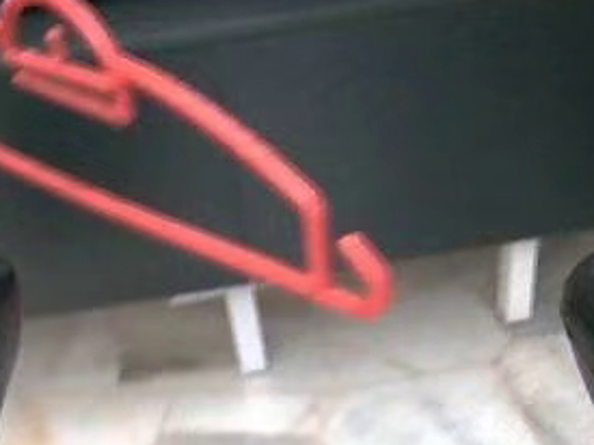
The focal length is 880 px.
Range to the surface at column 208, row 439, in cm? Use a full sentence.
In this image, the depth of the surface at column 208, row 439 is roughly 117.7 cm.
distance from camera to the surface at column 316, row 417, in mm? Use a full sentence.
In this image, the depth of the surface at column 316, row 417 is roughly 1190 mm.
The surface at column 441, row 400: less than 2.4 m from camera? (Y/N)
Y
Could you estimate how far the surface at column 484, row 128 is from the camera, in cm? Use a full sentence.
The surface at column 484, row 128 has a depth from the camera of 100.2 cm.
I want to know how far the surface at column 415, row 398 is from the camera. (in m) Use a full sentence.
The surface at column 415, row 398 appears at a camera distance of 1.204 m.
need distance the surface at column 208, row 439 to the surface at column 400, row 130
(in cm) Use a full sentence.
Going straight from the surface at column 208, row 439 to the surface at column 400, row 130 covers 49.6 cm.
